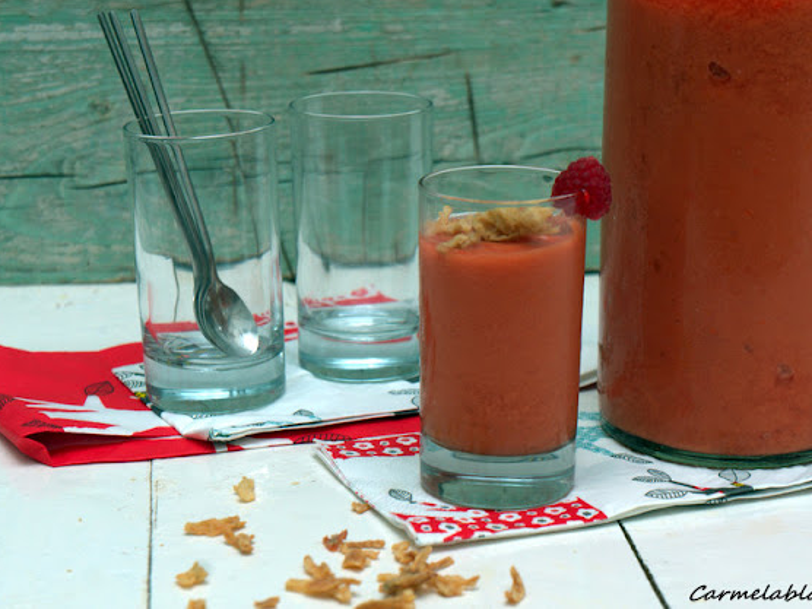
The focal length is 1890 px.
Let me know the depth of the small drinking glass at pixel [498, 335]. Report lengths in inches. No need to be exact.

23

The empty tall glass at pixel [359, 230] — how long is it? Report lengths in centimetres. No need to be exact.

11

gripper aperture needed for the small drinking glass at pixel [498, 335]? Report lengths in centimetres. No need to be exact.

5

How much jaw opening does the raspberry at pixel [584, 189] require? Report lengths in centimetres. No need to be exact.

2

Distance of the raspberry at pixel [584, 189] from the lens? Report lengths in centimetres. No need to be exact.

59

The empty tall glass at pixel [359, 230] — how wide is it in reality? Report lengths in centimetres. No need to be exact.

4

